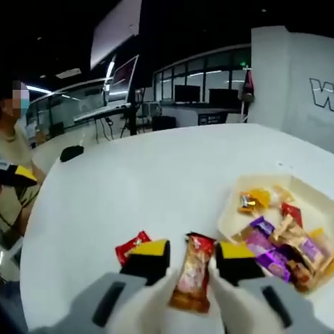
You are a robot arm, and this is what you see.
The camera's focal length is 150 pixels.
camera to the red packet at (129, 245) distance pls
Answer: 14.0 cm
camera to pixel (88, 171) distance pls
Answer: 32.7 cm
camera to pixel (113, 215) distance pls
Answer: 19.6 cm
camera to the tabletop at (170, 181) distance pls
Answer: 26.8 cm
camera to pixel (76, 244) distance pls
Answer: 14.6 cm
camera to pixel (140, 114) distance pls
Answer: 460.0 cm
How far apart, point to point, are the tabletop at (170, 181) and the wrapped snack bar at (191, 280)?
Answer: 18.7 cm
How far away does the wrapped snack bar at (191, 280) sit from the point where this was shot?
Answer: 9.4 cm
